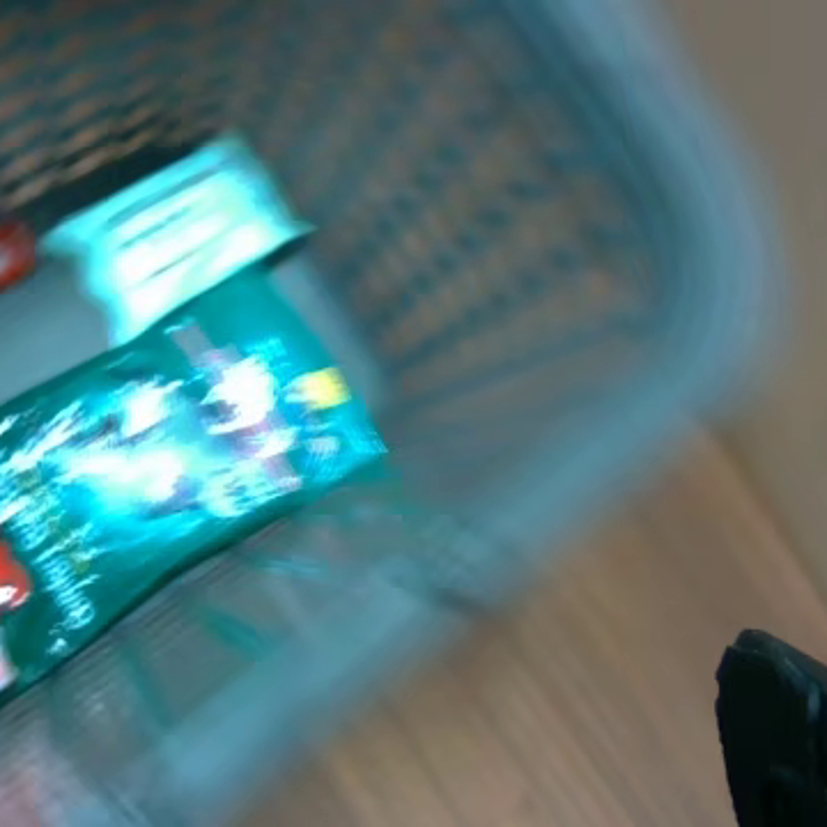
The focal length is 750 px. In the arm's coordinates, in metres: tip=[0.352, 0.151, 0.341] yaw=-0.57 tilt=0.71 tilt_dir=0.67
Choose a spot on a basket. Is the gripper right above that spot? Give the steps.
Basket: at (674, 345)
Spot straight below the gripper: (163, 598)
Gap right in the picture ≈ 0.142 m
Gap up in the picture ≈ 0.085 m
Picture right, in the arm's axes = (cos(yaw), sin(yaw)) = (cos(-0.57), sin(-0.57)) = (0.842, -0.540)
Picture up, in the arm's axes = (-sin(yaw), cos(yaw)) = (0.540, 0.842)
Move = gap right * picture right + gap up * picture up = 0.142 * (0.842, -0.540) + 0.085 * (0.540, 0.842) = (0.165, -0.005) m
Target = tip + move = (0.352, 0.151) + (0.165, -0.005) = (0.517, 0.146) m
Distance to move = sqrt(0.165^2 + (-0.005)^2) = 0.165 m
Lined up (within 0.02 m)? 0.165 >= 0.02, so no
